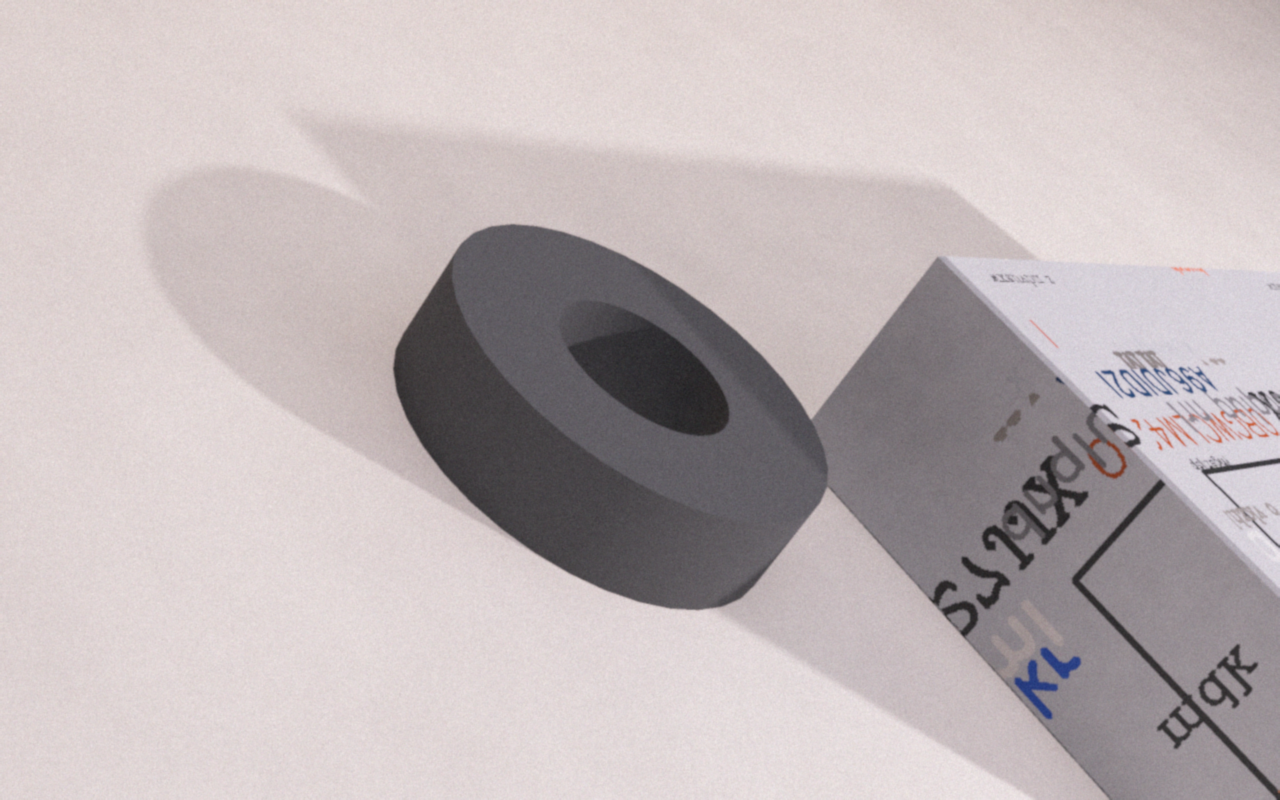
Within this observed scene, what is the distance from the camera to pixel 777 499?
319 millimetres

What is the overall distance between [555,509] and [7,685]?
3.79 inches

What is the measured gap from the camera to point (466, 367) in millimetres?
306

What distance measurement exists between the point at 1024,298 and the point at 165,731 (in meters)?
0.19

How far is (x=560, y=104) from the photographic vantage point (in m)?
0.45

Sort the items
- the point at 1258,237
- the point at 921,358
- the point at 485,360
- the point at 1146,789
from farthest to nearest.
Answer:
the point at 1258,237 → the point at 921,358 → the point at 1146,789 → the point at 485,360

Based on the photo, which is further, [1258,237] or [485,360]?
[1258,237]

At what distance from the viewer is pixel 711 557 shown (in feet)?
1.02

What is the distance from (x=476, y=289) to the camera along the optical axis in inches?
12.48

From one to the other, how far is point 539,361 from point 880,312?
166mm

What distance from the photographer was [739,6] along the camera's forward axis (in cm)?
58.4

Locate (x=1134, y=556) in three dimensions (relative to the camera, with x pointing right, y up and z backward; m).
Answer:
(0.082, -0.026, -0.341)

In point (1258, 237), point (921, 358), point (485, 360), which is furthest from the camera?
point (1258, 237)

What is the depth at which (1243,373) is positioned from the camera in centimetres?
40.7

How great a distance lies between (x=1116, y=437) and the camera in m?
0.34

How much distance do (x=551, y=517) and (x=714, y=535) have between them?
25 millimetres

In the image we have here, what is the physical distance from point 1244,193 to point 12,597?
1.999ft

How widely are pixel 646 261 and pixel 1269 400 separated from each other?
12.5 centimetres

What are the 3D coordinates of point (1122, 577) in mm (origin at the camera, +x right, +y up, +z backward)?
(80, -29, -342)

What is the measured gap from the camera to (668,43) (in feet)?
1.72

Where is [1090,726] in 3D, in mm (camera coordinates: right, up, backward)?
(76, -55, -346)

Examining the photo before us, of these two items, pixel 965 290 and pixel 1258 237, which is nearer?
pixel 965 290
